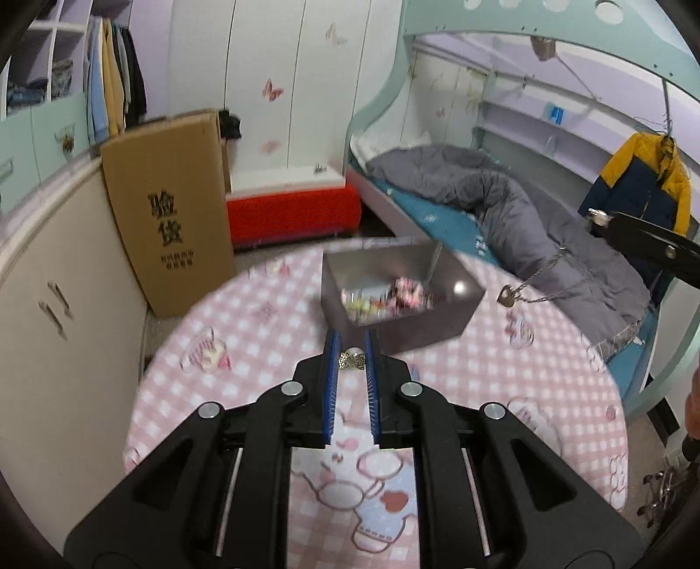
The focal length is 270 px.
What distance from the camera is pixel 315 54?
117.6 centimetres

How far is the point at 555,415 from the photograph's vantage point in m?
0.197

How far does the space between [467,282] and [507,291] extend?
0.139m

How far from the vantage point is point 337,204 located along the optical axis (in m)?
1.489

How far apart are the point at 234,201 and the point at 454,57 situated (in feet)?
5.890

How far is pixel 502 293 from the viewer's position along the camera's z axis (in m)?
0.345

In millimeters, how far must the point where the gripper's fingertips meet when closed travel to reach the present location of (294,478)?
130

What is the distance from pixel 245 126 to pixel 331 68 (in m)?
0.613

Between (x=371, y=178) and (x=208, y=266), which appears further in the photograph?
(x=371, y=178)

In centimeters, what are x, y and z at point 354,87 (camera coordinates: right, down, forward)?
(1.2, -112.7, 139.4)

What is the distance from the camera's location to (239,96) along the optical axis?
1.181 meters

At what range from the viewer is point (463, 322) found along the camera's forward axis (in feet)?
0.847

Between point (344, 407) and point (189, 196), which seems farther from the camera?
point (189, 196)

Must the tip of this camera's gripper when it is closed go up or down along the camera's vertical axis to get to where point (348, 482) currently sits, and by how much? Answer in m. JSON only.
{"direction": "down", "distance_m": 0.124}

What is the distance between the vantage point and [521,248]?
0.779m

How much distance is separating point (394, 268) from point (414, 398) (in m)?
0.244

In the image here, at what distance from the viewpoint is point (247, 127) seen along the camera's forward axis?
1320 mm

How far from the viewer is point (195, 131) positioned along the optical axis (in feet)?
2.198

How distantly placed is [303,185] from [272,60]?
2.554ft

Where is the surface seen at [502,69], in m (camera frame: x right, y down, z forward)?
(1.199, -1.599, 1.448)

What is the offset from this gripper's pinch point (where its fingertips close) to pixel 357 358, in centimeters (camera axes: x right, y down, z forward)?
(0.3, 0.9, 0.0)

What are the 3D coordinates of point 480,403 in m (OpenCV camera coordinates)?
(0.123, 0.128, 0.216)

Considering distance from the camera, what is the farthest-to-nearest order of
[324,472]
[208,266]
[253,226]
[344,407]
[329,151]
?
[329,151] > [253,226] > [208,266] > [344,407] > [324,472]

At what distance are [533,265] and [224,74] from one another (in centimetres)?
167.6

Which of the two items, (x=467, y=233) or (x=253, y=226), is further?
(x=253, y=226)

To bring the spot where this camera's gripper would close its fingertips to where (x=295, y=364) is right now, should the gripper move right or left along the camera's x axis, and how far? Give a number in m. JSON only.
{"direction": "left", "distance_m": 0.053}

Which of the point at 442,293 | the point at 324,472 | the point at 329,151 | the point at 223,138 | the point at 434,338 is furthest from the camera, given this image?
the point at 329,151
